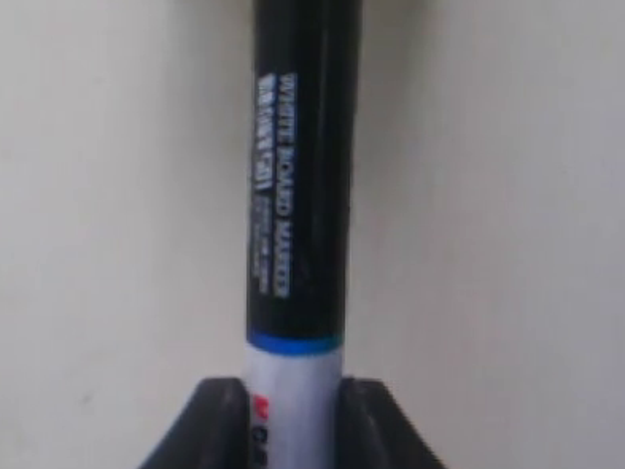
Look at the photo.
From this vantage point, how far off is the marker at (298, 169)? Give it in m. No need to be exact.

Approximately 0.10 metres.

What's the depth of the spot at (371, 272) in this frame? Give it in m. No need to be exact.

Depth: 0.16 metres.

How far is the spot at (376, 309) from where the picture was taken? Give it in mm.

It's 163 millimetres away.

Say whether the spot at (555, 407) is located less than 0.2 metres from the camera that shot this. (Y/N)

Y.

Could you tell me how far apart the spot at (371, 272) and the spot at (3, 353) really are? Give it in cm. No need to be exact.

It comes to 9 centimetres.

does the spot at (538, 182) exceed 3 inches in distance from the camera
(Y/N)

Y.

